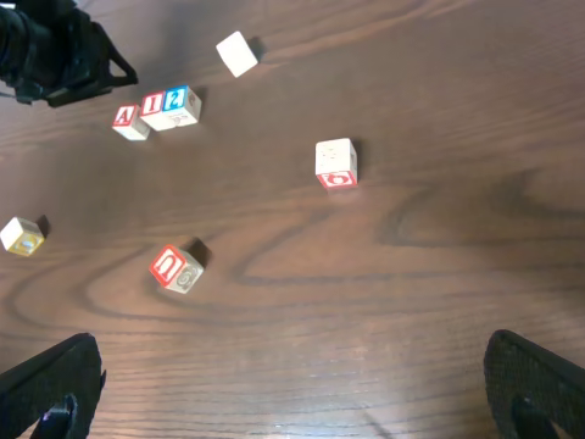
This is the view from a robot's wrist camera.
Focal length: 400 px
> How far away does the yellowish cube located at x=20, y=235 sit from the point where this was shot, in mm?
roughly 446 mm
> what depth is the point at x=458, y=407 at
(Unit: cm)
roughly 26.5 cm
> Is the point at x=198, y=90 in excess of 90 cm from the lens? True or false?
false
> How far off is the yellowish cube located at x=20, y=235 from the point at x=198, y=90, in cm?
roughly 26.4 cm
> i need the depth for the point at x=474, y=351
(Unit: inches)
roughly 10.8 in
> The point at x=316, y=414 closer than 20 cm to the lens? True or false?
false
